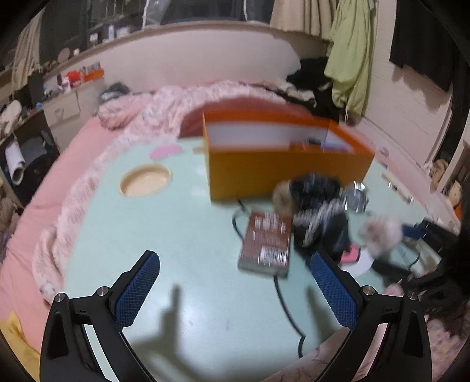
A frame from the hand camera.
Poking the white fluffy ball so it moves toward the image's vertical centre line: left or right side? right
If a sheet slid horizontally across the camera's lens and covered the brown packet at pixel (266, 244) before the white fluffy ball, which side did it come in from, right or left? left
